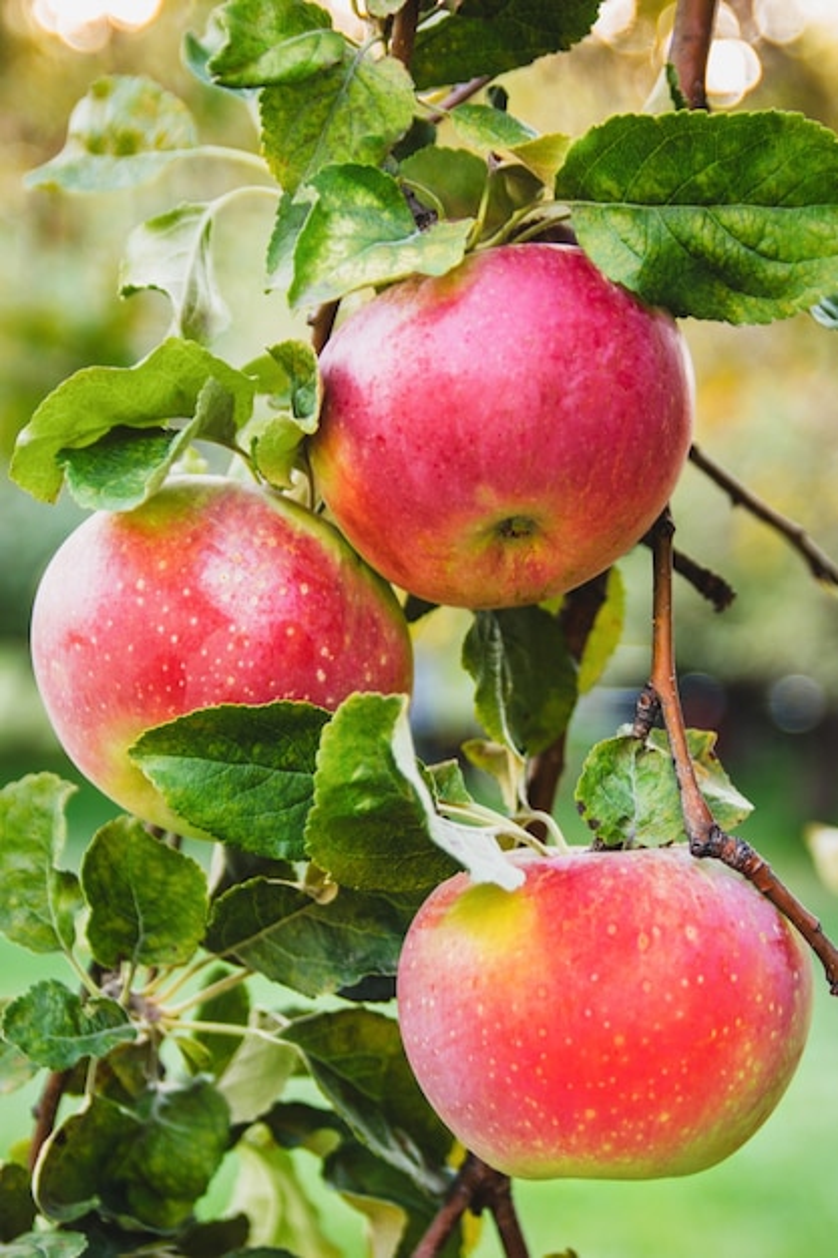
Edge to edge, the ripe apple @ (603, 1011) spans 0.078 meters.
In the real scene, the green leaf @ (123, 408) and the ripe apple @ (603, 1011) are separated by 0.154 meters, point to point.
